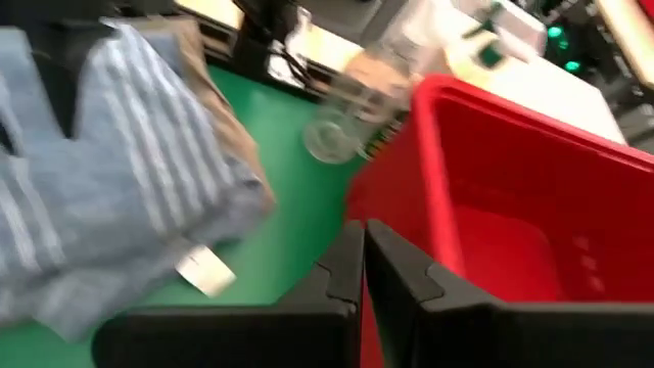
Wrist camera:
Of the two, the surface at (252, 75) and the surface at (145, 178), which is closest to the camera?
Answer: surface at (145, 178)
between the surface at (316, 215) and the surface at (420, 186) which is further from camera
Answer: surface at (316, 215)
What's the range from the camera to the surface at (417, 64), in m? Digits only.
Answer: 0.345
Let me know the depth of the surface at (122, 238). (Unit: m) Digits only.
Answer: 0.277
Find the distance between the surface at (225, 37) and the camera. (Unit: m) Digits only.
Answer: 0.482
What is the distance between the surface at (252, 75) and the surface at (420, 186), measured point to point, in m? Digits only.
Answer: 0.334
